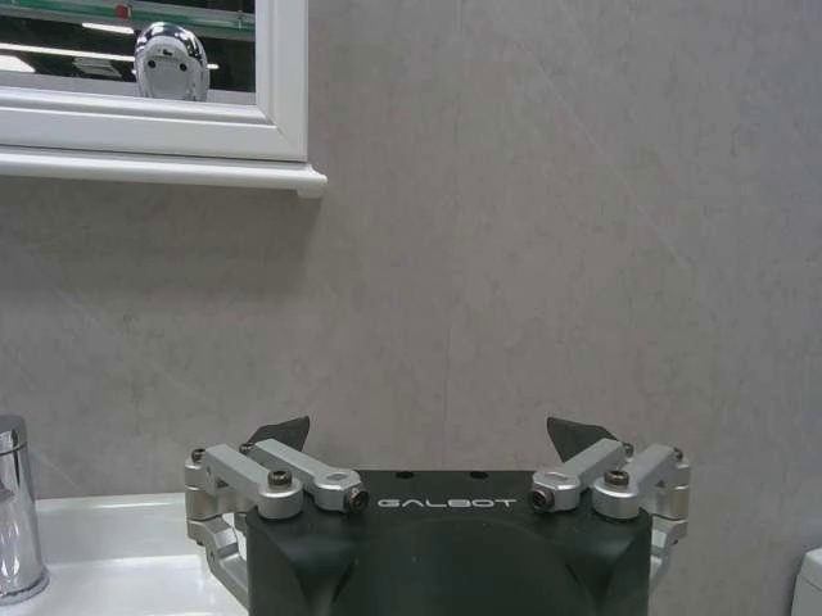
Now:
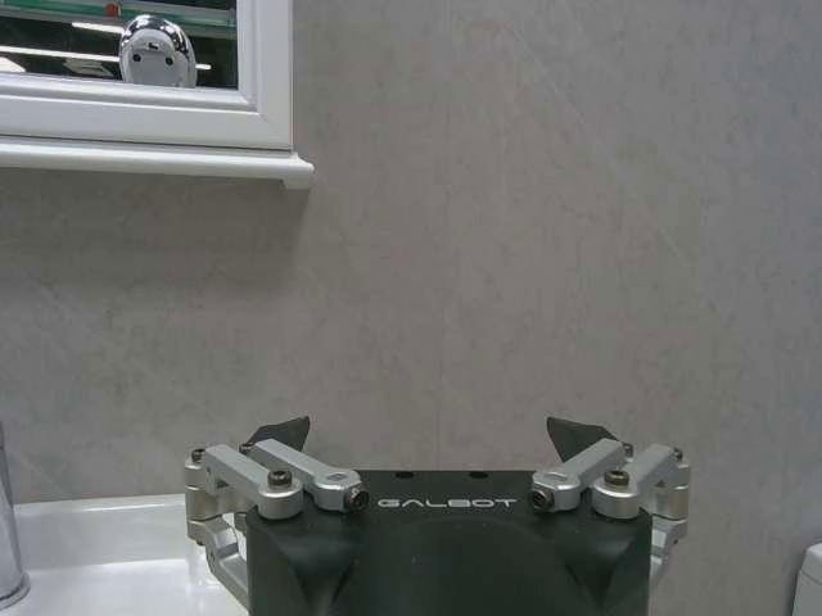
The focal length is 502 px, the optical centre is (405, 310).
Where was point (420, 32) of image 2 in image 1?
[430, 46]
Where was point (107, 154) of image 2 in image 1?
[129, 165]
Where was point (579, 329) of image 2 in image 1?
[583, 335]
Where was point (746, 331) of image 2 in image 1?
[747, 339]
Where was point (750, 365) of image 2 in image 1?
[751, 372]
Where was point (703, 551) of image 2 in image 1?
[702, 554]
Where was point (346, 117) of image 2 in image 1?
[357, 128]
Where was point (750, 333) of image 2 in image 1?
[751, 340]
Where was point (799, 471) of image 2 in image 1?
[798, 477]
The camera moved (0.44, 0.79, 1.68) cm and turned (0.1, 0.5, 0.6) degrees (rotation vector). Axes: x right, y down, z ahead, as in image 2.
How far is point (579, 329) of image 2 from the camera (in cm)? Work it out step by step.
Match in image 1: (583, 335)
Lens distortion: small
Corrected for the turn = (583, 335) rotated by (-0.1, -0.5, -0.6) degrees = (578, 334)
Shift in y = 334 - 329 = 5 px, too small to triangulate
Estimated depth ~ 66.7 cm
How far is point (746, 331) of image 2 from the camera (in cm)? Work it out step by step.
Match in image 1: (747, 339)
Lens distortion: small
Corrected for the turn = (747, 339) rotated by (-0.1, -0.5, -0.6) degrees = (741, 336)
Shift in x = 741 - 746 = -5 px, too small to triangulate
Estimated depth ~ 71.0 cm
